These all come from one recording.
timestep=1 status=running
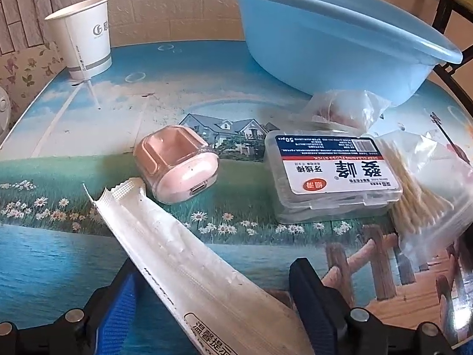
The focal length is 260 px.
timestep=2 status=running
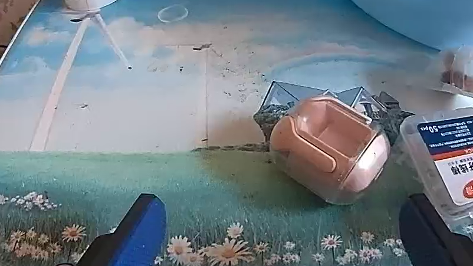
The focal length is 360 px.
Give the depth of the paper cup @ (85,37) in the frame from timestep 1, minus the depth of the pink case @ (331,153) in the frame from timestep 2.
7.2 cm
